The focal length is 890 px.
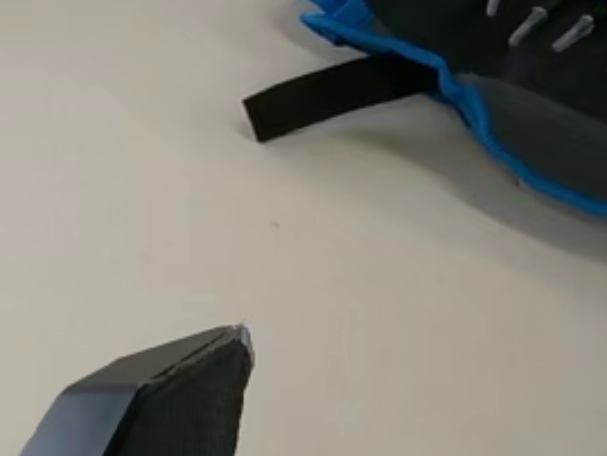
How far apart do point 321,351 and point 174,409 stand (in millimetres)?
119

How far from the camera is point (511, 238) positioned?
0.229 m

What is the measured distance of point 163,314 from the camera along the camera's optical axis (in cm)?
20.8

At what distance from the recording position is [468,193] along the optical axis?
0.242 meters

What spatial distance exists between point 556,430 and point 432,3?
0.166 metres

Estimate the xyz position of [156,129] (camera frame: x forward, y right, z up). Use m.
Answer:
(0.258, -0.039, 0.027)

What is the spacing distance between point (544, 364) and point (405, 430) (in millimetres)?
38

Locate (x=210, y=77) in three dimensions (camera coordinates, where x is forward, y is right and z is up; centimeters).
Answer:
(27.7, -2.7, 4.5)

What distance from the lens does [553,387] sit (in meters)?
0.193

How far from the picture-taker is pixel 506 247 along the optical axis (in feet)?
0.742

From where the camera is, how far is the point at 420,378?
195mm

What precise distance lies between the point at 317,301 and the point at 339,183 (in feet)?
0.142

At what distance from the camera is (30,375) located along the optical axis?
196 millimetres

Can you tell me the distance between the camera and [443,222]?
0.233m

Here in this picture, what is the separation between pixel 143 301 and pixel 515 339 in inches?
3.38

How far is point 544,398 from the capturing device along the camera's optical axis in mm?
191

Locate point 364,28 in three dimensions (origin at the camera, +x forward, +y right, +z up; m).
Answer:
(0.287, 0.020, 0.064)
